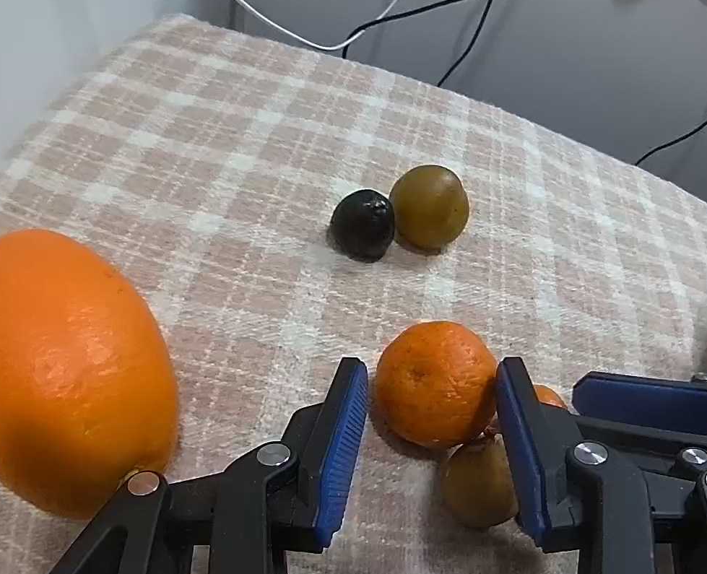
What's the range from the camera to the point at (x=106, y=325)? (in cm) 8.8 centimetres
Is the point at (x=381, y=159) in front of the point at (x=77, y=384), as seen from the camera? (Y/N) N
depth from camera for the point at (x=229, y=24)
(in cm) 40.2 centimetres
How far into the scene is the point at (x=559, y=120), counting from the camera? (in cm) 42.9 centimetres
